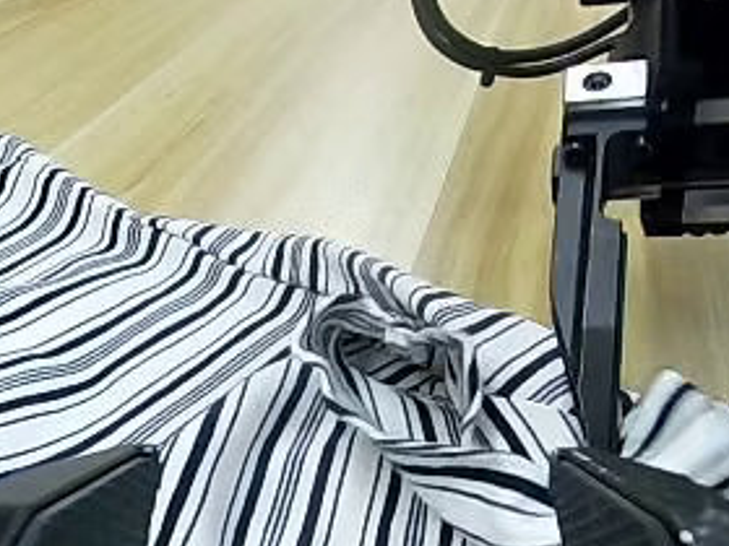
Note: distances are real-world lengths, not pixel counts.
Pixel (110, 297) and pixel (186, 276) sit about 3cm from each other.
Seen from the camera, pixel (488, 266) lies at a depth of 31cm.
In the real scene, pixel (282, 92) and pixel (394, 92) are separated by 6cm, point to point.
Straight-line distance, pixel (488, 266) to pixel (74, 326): 15cm.
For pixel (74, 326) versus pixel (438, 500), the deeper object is pixel (74, 326).
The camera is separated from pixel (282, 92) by 45cm.
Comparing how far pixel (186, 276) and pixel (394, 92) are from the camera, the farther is pixel (394, 92).
